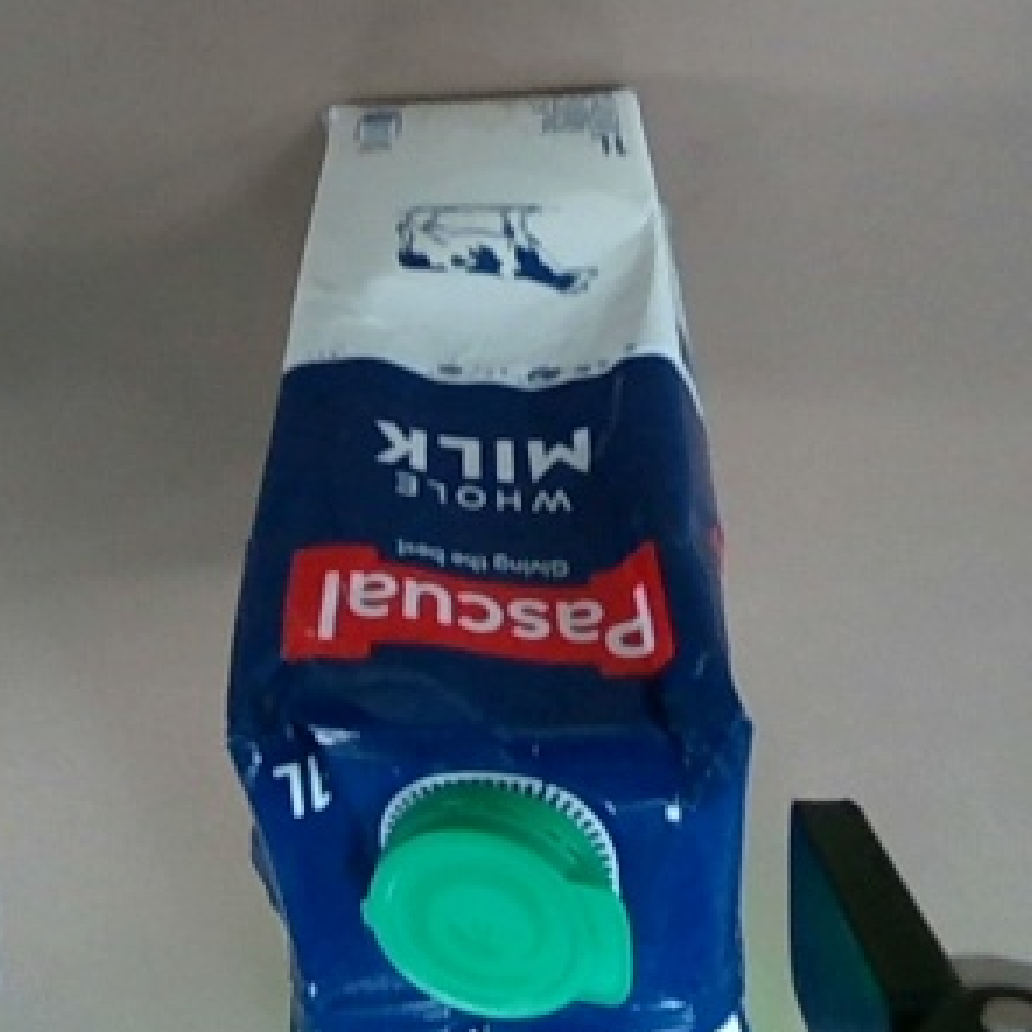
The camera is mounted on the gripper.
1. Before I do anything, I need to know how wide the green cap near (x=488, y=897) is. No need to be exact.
~0.03 m
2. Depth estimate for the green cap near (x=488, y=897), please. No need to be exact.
~0.17 m
